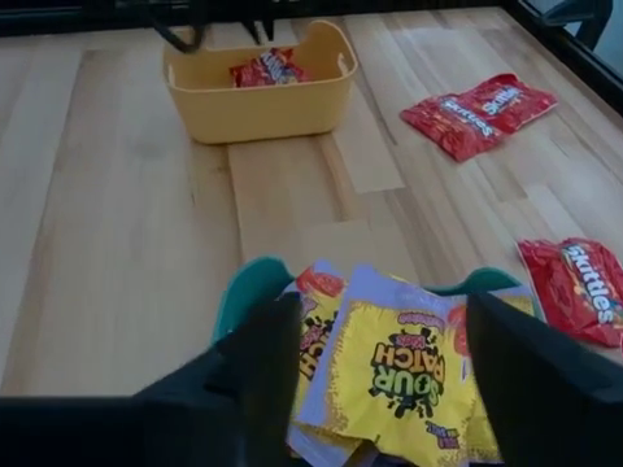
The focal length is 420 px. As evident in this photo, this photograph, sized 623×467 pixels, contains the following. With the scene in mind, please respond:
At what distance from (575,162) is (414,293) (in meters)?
0.25

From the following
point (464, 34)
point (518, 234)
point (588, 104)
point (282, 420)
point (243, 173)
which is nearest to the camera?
point (282, 420)

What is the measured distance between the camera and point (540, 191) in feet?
1.10

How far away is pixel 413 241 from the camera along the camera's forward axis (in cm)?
30.1

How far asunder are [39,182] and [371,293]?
0.28m

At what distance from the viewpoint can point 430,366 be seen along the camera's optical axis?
18.4 cm

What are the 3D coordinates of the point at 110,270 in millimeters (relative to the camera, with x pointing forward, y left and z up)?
(284, 132, -24)

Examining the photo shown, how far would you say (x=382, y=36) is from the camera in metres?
0.49

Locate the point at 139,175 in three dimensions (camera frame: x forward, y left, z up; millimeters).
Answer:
(340, 135, 46)

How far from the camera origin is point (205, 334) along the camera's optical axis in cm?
25.7

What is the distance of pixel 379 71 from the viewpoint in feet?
1.46

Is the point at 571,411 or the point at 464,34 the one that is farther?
the point at 464,34

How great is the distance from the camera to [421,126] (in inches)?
14.99

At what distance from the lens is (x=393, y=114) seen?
1.302 feet

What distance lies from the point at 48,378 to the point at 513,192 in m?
0.34

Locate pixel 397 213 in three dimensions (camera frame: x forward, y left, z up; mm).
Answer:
(318, -66, 15)

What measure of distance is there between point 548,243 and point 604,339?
7.4cm

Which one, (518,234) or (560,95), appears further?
(560,95)

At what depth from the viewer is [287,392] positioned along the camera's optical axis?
0.09 metres

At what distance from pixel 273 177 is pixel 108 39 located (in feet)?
0.95

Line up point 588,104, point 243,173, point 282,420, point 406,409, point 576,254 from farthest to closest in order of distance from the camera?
point 588,104, point 243,173, point 576,254, point 406,409, point 282,420

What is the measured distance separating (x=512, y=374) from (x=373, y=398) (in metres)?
0.11

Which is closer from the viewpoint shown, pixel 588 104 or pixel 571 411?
pixel 571 411
